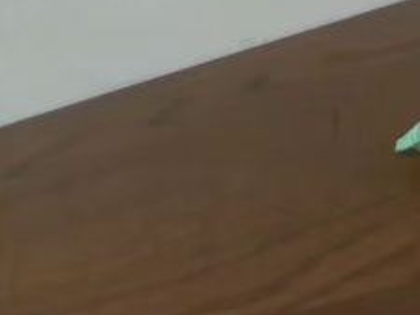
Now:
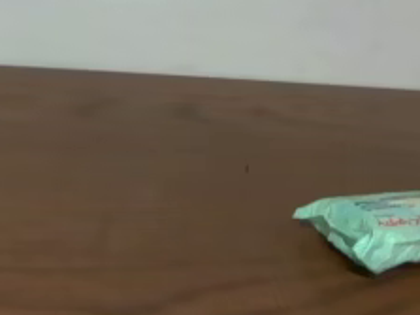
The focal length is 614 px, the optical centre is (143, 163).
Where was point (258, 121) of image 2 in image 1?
[334, 66]
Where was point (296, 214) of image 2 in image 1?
[398, 146]
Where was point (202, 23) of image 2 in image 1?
out of view
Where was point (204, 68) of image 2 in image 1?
[263, 35]
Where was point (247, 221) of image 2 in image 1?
[349, 170]
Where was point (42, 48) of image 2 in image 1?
[104, 74]
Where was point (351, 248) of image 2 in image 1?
out of view
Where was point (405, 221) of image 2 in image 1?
out of view
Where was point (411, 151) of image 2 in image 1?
out of view
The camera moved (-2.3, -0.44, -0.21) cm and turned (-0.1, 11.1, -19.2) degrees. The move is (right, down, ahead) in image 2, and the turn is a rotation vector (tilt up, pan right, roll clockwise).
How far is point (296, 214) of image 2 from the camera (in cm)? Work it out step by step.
Match in image 1: (398, 146)
Lens distortion: small
With the camera's turn undone = (398, 146) rotated by (0.1, -11.1, 19.2) degrees = (262, 207)
Disparity in x = 262 - 296 = -34 px
Pixels from centre = 262 - 143 = 119 px
Depth = (focal length × move right - pixels from centre × move ahead) / disparity = (614 × (-2.3) - 119 × (-0.21)) / (-34) = (-1412.2 - (-24.99)) / (-34) = -1387.21 / (-34) = 40.8 cm
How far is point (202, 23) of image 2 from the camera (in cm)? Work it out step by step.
Match in image 1: out of view, so can't triangulate
Estimated depth ≈ 56.0 cm
